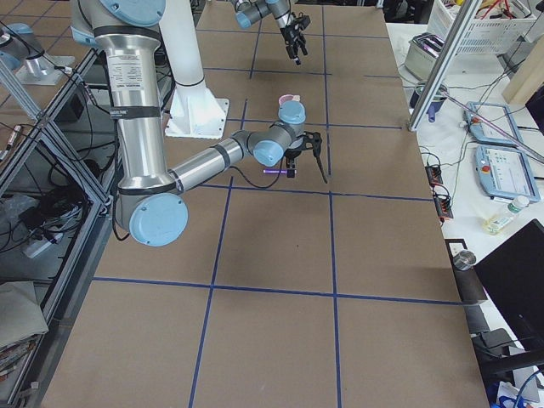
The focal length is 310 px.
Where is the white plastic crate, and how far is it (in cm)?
(495, 24), 183.1 cm
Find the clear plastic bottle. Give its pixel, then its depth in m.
(495, 223), 1.208 m
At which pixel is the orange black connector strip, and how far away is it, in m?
(444, 204), 1.281 m
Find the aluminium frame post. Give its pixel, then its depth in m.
(465, 19), 1.029 m
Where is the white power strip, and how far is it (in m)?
(30, 251), 1.868 m
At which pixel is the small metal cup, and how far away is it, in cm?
(464, 260), 108.7 cm
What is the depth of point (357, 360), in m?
0.898
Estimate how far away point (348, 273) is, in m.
1.053
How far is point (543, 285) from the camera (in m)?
0.767
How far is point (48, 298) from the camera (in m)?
1.720
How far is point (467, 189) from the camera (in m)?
1.382
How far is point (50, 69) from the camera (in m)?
1.710
